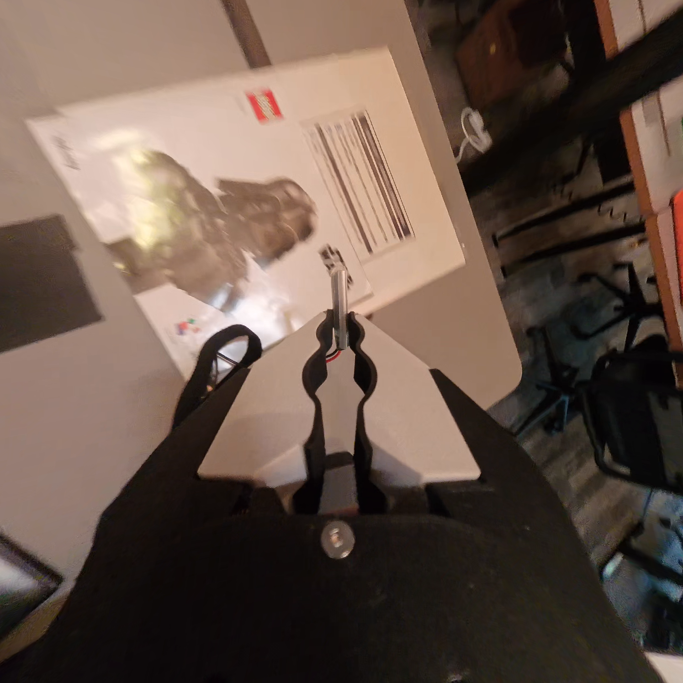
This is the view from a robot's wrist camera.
Where along the depth axis is the surface at (x=30, y=377), counting from the camera in cm? Number only.
19.0

Report the point-to-point distance between the surface at (x=17, y=79) and the surface at (x=80, y=536). (in cm) Number only.
30.7

Give me the depth of the surface at (x=552, y=317). (in cm) Number only.
180.2

